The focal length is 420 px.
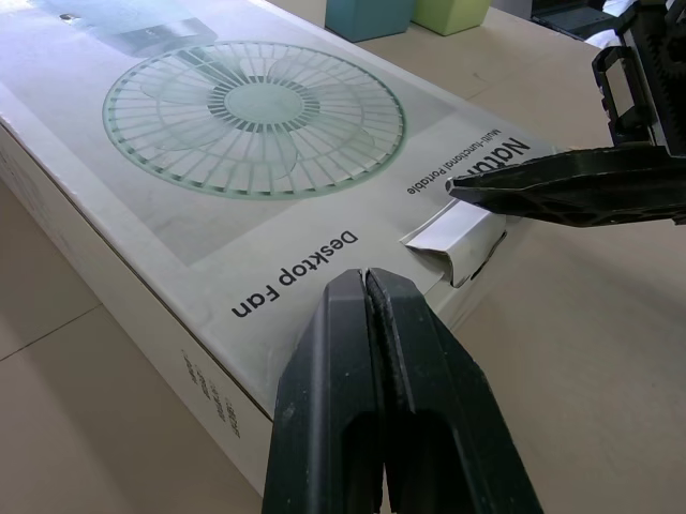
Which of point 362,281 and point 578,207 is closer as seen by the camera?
point 362,281

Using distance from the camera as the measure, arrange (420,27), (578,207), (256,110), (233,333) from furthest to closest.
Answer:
(420,27), (256,110), (578,207), (233,333)

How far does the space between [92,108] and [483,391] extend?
15.8 centimetres

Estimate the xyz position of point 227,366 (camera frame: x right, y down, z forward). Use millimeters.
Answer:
(-25, 25, 94)

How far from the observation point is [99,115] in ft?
0.484

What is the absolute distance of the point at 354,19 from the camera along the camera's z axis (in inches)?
15.86

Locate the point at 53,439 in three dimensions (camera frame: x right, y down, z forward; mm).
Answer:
(-104, 66, 150)

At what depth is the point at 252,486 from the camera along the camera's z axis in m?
0.145

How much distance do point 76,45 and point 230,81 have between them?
0.068 m

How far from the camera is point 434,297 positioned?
0.117 metres

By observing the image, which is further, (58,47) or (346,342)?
(58,47)

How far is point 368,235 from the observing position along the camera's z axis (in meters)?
0.128

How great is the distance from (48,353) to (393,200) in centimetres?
15.2

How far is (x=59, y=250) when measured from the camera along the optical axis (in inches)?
7.88

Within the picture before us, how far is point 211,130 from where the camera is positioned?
150mm

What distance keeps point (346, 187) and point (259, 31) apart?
11.8 cm

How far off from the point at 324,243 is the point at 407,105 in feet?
0.290

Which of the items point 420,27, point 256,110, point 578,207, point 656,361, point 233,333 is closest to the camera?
point 233,333

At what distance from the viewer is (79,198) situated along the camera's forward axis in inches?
4.77

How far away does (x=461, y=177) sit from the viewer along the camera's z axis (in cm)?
13.3

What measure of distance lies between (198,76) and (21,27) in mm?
83

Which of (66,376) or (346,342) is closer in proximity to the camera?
(346,342)

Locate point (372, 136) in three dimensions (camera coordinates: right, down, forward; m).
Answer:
(0.012, -0.046, 0.160)
